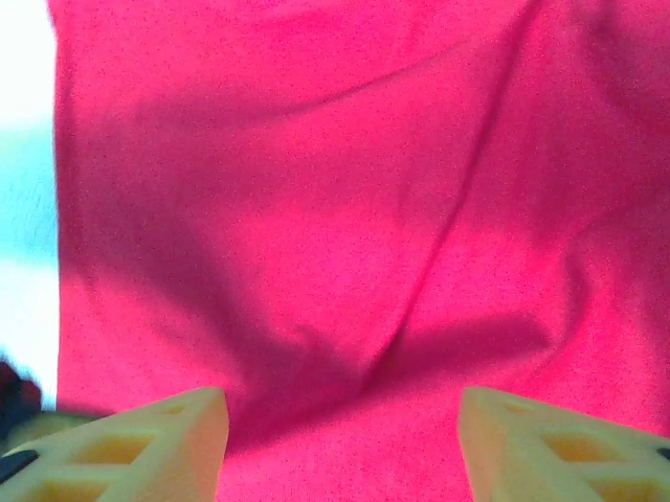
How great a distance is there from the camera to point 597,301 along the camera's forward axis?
163mm

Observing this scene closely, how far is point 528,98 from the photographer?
0.596ft

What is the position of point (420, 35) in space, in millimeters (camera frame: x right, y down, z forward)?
(43, -113, 209)

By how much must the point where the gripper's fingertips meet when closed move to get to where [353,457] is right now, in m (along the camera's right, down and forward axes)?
(0.007, 0.070, 0.117)

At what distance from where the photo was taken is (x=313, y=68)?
24.0cm

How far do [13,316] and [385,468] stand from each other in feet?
1.28

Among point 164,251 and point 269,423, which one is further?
point 164,251

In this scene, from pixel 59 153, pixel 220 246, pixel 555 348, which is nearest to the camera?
pixel 555 348

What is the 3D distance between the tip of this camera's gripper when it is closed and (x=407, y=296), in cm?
11.4

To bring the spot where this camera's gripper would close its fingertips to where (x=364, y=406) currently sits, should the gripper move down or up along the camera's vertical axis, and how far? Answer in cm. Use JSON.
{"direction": "down", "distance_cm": 4.2}

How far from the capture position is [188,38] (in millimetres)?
296

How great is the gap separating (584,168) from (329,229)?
0.405 ft

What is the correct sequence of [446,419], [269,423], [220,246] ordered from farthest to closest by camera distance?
[220,246]
[269,423]
[446,419]

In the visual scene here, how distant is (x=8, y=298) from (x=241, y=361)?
11.90 inches

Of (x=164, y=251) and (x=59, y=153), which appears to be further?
(x=59, y=153)

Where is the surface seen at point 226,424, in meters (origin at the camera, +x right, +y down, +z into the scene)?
(-0.026, 0.040, 0.096)

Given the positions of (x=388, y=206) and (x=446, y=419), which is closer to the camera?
(x=446, y=419)

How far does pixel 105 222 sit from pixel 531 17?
0.32 m

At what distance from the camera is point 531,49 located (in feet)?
0.60

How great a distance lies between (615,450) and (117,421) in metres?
0.08

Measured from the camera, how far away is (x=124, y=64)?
0.33m

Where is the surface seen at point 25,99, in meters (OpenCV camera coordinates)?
(-0.313, -0.157, 0.409)

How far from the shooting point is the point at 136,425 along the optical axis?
0.07 metres

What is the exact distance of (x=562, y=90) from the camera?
175mm

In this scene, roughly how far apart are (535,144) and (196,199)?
21.0cm

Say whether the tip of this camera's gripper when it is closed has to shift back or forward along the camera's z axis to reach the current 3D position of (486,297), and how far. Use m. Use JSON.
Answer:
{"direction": "forward", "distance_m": 0.090}

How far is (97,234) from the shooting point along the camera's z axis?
0.33 meters
